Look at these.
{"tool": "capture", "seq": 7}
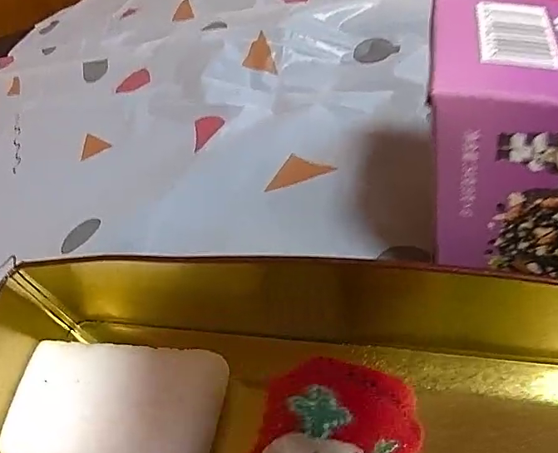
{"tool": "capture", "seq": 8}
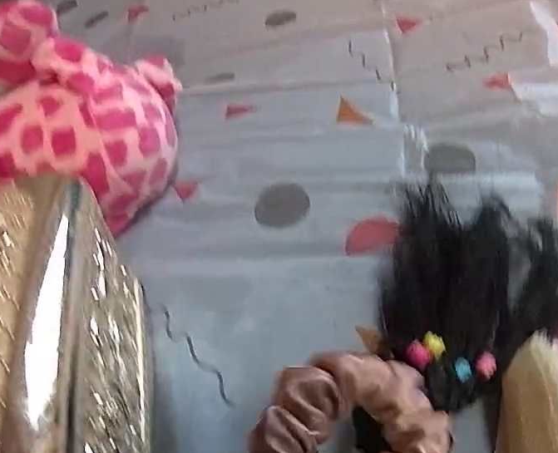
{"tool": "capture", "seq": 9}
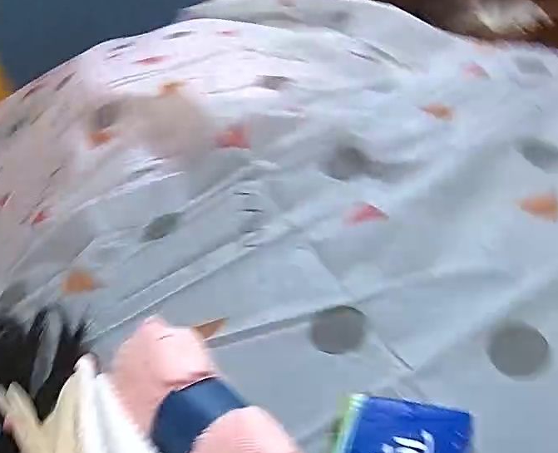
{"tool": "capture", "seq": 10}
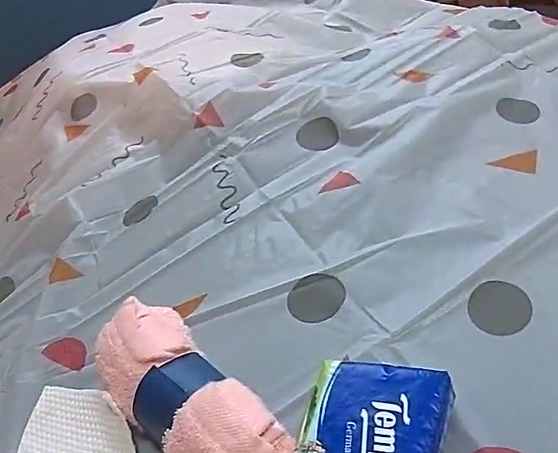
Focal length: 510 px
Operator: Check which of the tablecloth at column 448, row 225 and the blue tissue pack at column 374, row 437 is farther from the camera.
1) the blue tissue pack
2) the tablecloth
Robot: 2) the tablecloth
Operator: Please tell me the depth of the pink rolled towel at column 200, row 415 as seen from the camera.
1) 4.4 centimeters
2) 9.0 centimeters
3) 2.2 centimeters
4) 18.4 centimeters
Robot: 4) 18.4 centimeters
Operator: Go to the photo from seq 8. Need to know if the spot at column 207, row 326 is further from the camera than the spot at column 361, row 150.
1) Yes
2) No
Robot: 2) No
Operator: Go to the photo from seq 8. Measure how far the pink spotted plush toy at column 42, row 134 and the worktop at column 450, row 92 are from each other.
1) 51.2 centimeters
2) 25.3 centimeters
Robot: 2) 25.3 centimeters
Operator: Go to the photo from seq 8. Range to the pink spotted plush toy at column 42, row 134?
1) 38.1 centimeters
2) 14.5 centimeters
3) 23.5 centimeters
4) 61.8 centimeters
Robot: 3) 23.5 centimeters
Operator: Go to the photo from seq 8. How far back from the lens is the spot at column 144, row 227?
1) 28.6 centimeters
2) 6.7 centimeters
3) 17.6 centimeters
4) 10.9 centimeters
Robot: 1) 28.6 centimeters
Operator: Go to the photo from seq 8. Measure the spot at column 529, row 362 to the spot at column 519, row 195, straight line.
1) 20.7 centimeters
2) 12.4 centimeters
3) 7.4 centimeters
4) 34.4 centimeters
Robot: 2) 12.4 centimeters
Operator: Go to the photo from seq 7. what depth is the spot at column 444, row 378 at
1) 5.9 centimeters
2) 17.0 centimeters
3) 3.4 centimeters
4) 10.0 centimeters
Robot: 2) 17.0 centimeters
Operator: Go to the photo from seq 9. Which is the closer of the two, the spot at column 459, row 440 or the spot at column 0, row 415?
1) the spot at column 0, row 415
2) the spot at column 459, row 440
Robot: 2) the spot at column 459, row 440
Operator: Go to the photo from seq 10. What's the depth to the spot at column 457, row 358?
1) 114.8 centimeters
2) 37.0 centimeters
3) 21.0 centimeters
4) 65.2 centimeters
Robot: 3) 21.0 centimeters
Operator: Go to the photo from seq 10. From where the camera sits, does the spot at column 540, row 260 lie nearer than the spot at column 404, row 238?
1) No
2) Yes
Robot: 2) Yes
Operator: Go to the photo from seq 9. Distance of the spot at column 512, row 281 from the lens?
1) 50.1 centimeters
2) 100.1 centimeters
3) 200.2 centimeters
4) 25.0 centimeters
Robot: 4) 25.0 centimeters
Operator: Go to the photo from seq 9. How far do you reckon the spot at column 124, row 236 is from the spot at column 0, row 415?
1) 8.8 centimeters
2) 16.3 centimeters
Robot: 2) 16.3 centimeters
